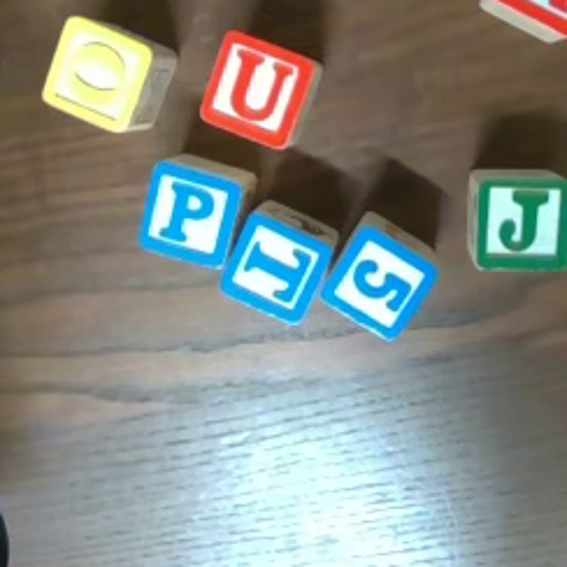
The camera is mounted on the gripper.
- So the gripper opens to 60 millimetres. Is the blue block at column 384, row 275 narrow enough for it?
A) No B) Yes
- B
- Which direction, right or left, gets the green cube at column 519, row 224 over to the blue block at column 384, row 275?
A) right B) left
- B
